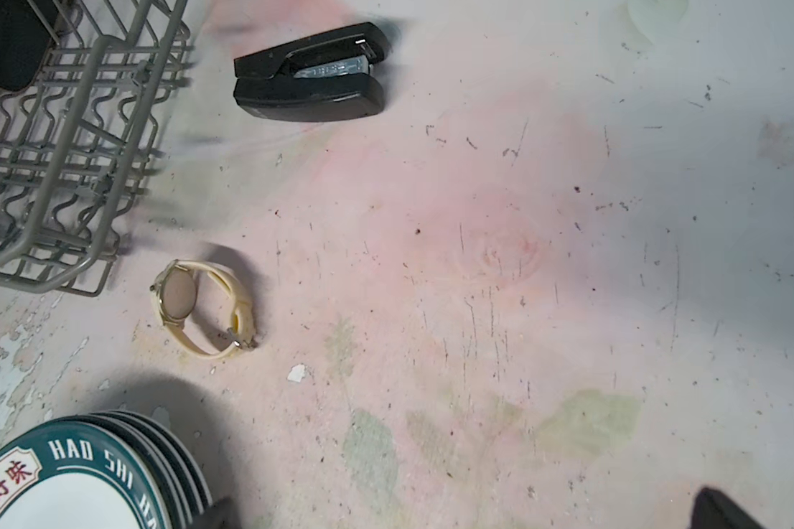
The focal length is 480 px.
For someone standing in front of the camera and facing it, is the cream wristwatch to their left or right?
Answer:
Right
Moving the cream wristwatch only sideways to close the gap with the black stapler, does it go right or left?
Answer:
Right
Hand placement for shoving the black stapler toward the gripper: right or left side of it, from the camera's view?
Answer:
Left
